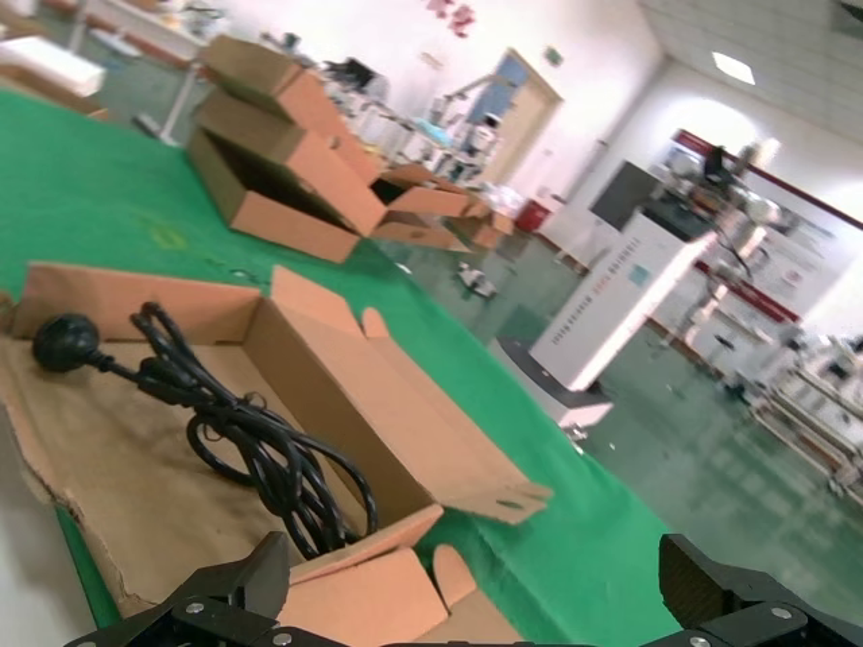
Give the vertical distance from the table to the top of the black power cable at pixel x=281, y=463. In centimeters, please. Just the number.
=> 7.1
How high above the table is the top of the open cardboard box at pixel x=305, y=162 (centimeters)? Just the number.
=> 15.3
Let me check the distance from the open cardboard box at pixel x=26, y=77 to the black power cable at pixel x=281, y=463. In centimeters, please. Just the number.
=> 181.2
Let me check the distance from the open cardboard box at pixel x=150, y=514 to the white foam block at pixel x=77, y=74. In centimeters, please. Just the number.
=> 188.2
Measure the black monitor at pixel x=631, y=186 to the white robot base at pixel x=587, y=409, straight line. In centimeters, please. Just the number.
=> 486.8
